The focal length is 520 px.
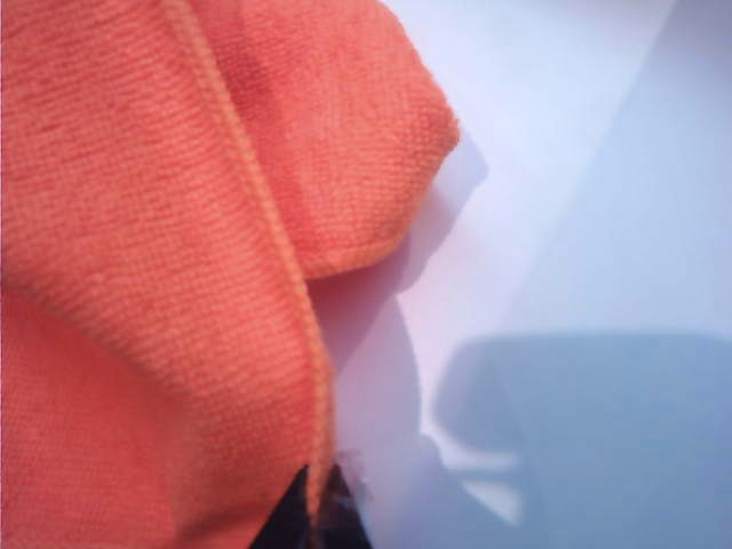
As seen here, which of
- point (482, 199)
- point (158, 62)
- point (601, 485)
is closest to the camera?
point (158, 62)

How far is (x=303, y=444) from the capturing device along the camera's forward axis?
106 millimetres

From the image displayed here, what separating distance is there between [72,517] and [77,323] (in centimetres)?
5.8

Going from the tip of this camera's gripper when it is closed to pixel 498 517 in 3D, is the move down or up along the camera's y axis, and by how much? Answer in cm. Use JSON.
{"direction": "down", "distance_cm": 2.2}

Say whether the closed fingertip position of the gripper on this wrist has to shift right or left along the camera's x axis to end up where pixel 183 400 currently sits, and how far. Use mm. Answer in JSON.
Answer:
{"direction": "left", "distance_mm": 30}

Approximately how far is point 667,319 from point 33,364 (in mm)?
156

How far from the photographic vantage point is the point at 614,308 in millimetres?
131

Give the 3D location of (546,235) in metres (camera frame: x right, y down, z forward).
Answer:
(0.046, -0.010, 0.139)

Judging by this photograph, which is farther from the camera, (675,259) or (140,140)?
(675,259)

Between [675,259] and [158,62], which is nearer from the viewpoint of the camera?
[158,62]

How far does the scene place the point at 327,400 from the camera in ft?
0.340

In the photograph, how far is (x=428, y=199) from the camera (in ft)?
0.489

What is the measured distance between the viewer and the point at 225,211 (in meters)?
0.105

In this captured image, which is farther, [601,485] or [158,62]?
[601,485]

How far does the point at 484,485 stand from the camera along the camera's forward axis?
0.420 feet

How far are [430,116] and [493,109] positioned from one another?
0.154 feet

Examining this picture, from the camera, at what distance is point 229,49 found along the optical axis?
11.9 centimetres

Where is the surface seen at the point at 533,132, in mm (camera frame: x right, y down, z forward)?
(45, -40, 147)

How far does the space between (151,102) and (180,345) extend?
0.047 m

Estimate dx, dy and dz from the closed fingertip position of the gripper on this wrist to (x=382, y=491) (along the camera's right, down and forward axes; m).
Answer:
(0.011, 0.018, 0.037)

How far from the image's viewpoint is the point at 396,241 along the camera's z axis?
0.119m

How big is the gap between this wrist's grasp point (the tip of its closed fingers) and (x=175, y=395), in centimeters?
3.5

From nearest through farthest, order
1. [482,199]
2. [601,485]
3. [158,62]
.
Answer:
1. [158,62]
2. [601,485]
3. [482,199]

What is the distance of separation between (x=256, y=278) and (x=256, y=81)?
1.87 inches

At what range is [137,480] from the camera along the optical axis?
12.9cm

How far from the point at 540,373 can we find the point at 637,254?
3.9cm

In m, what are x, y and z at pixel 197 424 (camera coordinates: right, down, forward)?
(-0.036, 0.031, 0.108)
